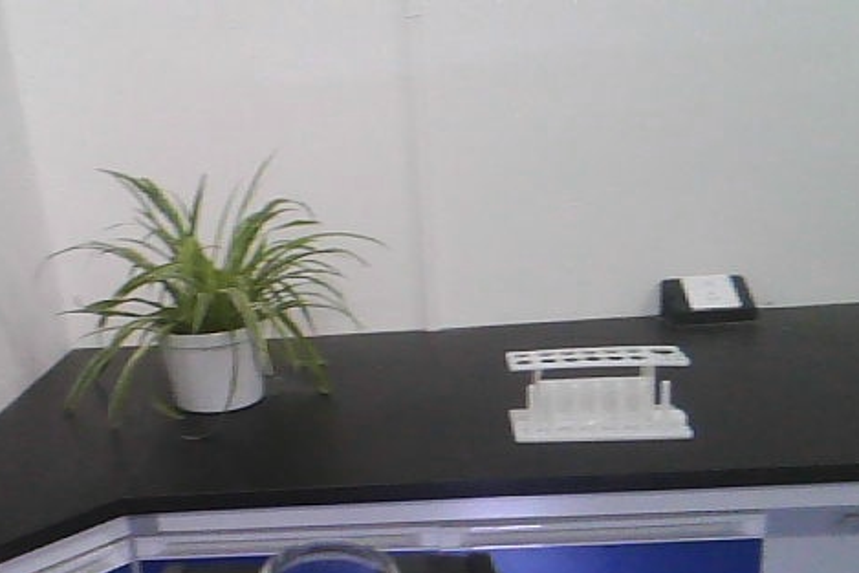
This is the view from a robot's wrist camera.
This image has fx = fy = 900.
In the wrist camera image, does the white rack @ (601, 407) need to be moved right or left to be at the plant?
left
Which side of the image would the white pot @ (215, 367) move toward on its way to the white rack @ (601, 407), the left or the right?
right
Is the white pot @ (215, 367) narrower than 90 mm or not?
No.
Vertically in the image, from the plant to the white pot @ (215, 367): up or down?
down
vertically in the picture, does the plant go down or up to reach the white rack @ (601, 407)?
down
